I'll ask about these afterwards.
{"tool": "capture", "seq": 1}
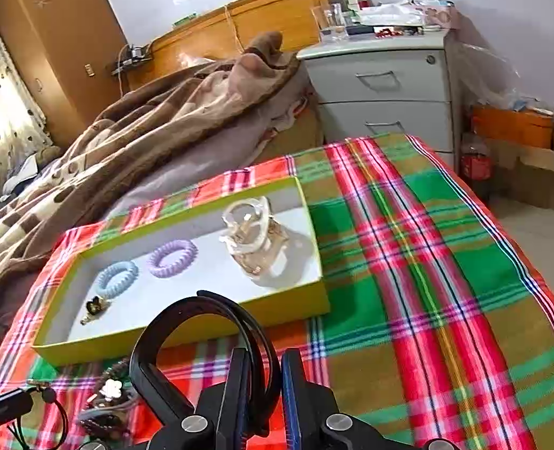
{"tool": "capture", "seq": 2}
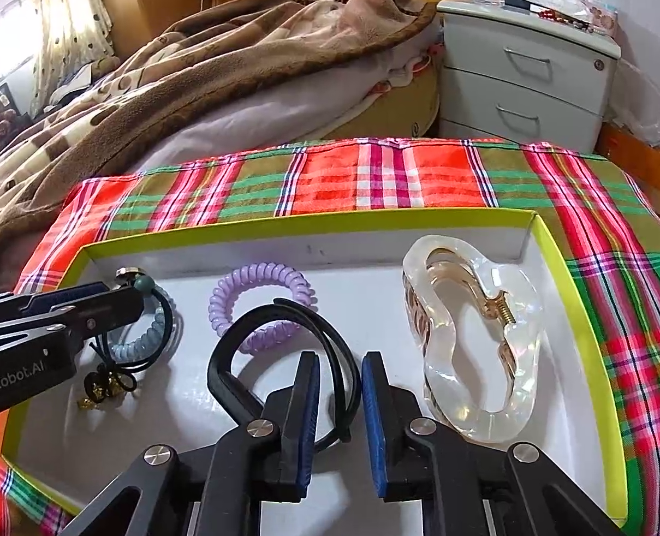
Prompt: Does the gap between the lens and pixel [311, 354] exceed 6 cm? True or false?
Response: true

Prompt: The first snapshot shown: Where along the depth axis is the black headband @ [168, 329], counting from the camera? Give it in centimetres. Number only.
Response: 13.0

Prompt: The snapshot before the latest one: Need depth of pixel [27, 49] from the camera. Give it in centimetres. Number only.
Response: 154.7

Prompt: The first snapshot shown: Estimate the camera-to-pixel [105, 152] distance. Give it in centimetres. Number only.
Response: 104.6

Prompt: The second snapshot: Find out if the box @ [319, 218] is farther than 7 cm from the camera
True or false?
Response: true

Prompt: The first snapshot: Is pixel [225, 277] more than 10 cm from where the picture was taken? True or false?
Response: true

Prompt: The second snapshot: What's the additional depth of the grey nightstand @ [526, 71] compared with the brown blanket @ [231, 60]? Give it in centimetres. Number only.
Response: 7.1

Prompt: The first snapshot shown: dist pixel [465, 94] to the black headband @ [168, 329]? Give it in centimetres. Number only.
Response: 110.3

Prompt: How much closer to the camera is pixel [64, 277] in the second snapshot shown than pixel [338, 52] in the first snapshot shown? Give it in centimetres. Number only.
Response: 62.0

